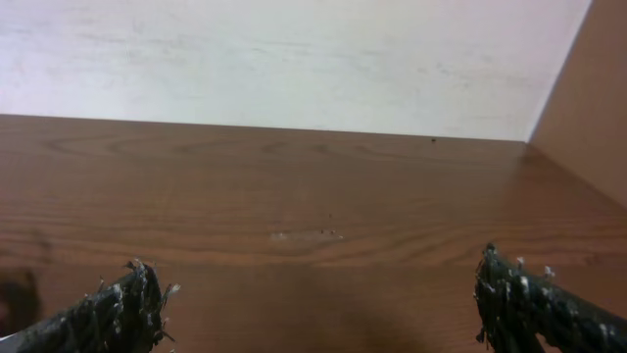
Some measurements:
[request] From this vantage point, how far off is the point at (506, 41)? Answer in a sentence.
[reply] The picture puts the point at (506, 41) at a depth of 57.8 centimetres.
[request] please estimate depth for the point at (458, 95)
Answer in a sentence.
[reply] The range from the camera to the point at (458, 95) is 61.6 centimetres.
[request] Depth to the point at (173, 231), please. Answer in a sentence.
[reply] In camera coordinates, the point at (173, 231) has a depth of 34.4 centimetres.
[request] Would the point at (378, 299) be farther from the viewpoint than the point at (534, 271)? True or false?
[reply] false
